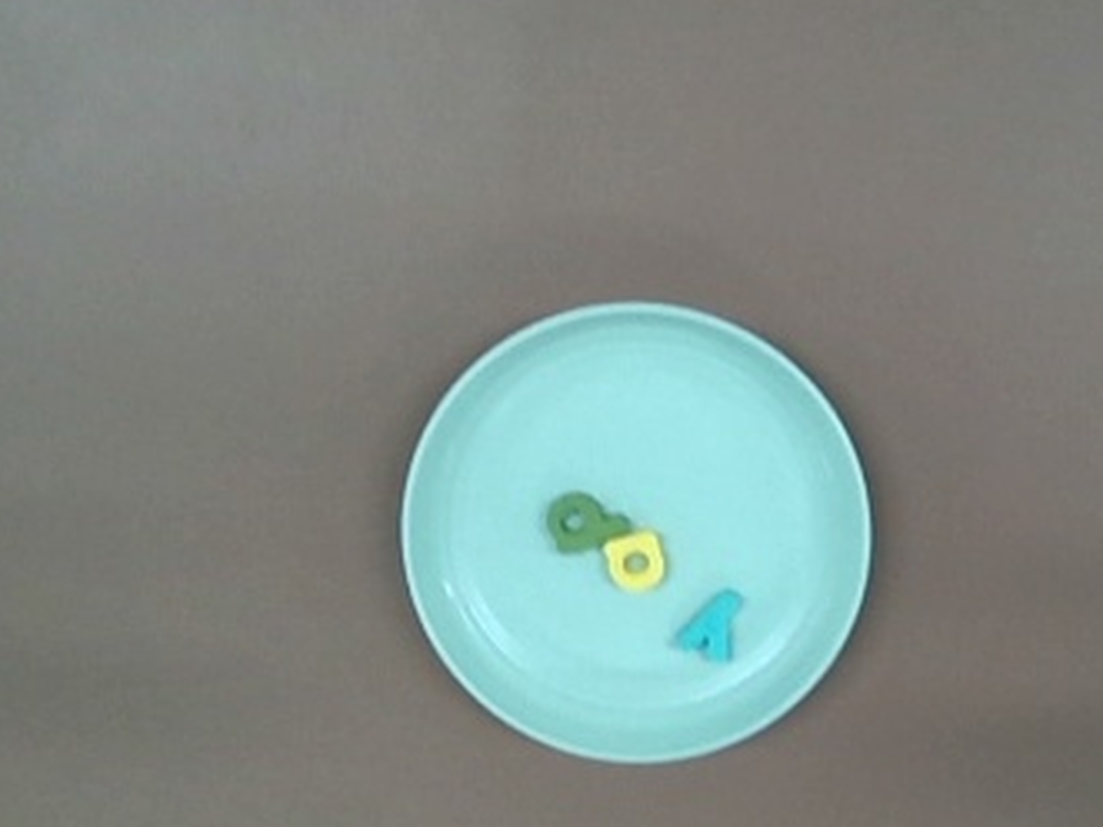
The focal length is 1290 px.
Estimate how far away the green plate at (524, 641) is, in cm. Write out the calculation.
Physical size ≈ 20.0 cm
Opposite edges: (401, 533), (871, 533)
Size in pixels = 871 − 401 = 470 px
Distance = focal length × physical size / size in pixels = 1290 × 20.0 / 470 = 54.9 cm
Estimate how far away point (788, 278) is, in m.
0.550
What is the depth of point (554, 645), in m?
0.576
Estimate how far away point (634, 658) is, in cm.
57.8
